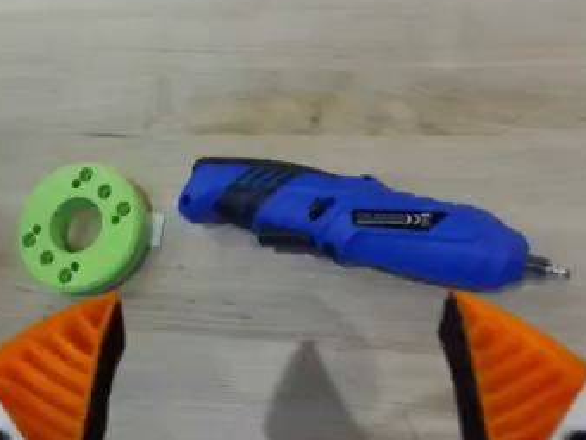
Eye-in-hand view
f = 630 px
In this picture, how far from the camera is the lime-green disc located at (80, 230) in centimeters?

43.1 centimetres

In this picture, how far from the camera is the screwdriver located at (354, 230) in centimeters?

33.3 centimetres

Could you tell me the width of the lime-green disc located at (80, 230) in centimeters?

9.1 centimetres

